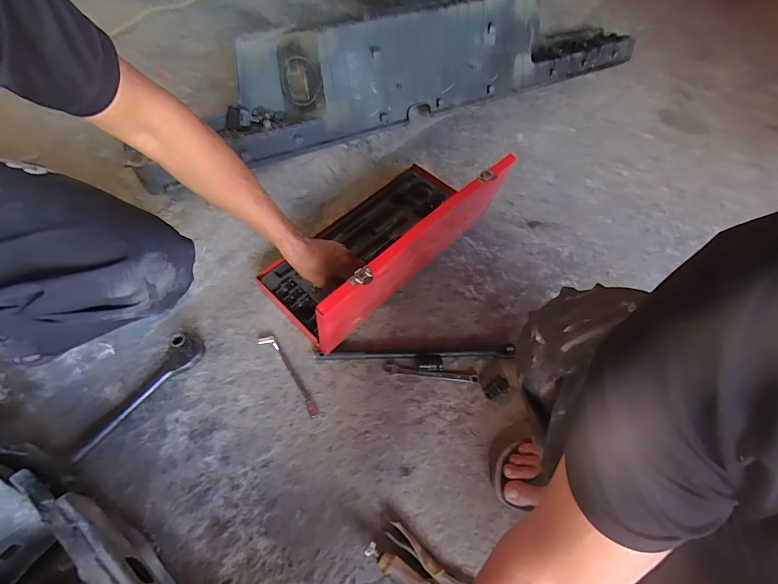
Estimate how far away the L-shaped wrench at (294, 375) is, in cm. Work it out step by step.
Edges: (259, 334), (318, 415)
Actual size across the view ≈ 16.8 cm
Size in the image = √((318 − 259)² + (415 − 334)²) = 100 px
Focal length ≈ 390 px
Distance = focal length × actual size / size in the image = 390 × 16.8 / 100 = 65.5 cm
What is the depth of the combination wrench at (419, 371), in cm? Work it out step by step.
Edges: (383, 368), (478, 376)
Actual size across the view ≈ 16.2 cm
Size in the image = √((478 − 383)² + (376 − 368)²) = 95 px
Distance = focal length × actual size / size in the image = 390 × 16.2 / 95 = 66.5 cm
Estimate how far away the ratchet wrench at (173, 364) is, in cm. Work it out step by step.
Edges: (199, 335), (72, 462)
Actual size across the view ≈ 28.0 cm
Size in the image = √((199 − 72)² + (462 − 335)²) = 180 px
Distance = focal length × actual size / size in the image = 390 × 28.0 / 180 = 60.7 cm
